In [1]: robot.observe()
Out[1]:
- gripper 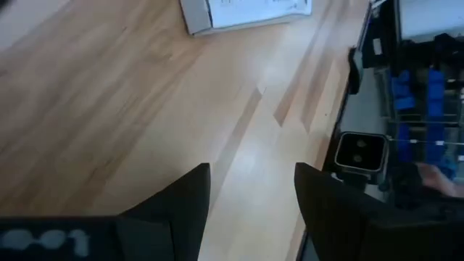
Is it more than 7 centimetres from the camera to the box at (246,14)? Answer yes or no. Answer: yes
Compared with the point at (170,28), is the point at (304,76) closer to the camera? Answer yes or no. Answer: no
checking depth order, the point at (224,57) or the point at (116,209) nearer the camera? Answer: It looks like the point at (116,209) is nearer.
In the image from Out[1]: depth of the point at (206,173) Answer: 9.6 centimetres.
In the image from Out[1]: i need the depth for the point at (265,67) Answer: Roughly 16.0 centimetres.
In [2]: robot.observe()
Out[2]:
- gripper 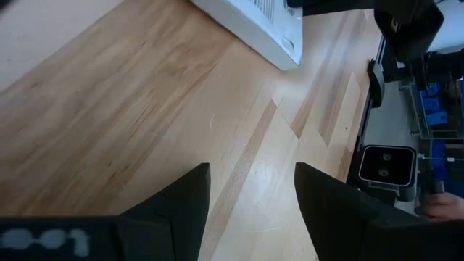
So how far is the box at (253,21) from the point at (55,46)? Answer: Estimated: 8.7 centimetres.
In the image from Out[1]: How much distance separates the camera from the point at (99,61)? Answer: The point at (99,61) sits about 8.1 centimetres away.
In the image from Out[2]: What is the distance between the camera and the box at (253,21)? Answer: Depth: 12.0 centimetres.
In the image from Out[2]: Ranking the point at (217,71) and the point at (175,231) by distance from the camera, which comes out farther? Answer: I think the point at (217,71).
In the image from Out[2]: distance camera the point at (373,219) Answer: Approximately 5.8 centimetres.
